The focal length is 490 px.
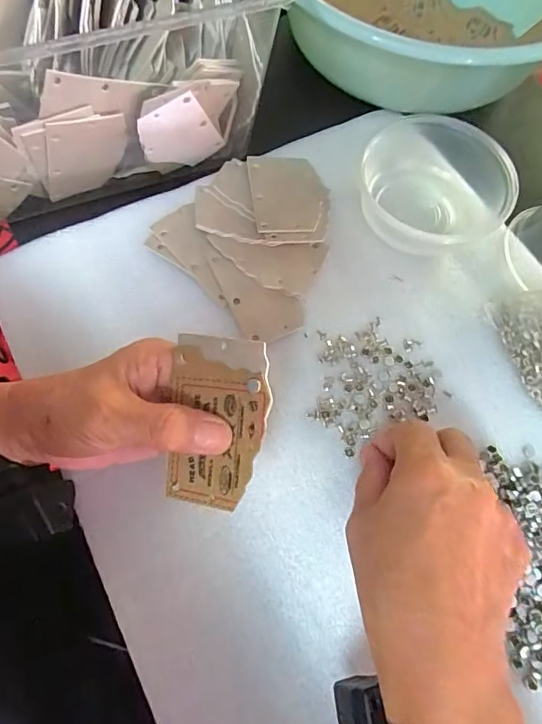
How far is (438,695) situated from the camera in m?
0.189

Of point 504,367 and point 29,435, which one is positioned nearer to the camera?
point 29,435

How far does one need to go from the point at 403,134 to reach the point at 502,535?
297mm

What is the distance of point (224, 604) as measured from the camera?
11.18 inches

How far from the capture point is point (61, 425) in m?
0.247

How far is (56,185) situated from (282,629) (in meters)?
0.336

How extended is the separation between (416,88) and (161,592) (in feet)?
1.382

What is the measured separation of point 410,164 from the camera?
0.384m

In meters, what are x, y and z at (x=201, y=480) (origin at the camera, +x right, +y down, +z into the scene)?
(-0.036, 0.060, 0.255)

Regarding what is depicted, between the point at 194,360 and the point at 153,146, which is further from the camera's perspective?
the point at 153,146

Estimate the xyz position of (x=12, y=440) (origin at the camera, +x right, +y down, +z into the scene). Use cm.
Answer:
(-13.9, 4.1, 26.5)

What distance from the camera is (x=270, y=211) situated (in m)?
0.362

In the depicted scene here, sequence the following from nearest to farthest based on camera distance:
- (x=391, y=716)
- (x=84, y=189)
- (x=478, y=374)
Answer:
(x=391, y=716)
(x=478, y=374)
(x=84, y=189)

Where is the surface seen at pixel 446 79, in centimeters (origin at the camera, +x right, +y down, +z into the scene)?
(14.0, -22.7, 38.2)

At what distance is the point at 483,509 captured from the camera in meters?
0.231

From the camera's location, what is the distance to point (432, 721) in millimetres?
185

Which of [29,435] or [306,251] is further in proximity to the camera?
[306,251]

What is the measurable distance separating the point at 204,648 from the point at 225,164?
33.7 cm

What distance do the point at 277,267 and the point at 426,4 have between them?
1.180 ft

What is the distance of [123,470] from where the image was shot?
0.311 m

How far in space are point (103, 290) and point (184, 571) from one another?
19.7 cm

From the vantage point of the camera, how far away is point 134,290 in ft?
1.164

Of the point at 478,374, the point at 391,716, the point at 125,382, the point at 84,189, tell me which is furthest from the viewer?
the point at 84,189
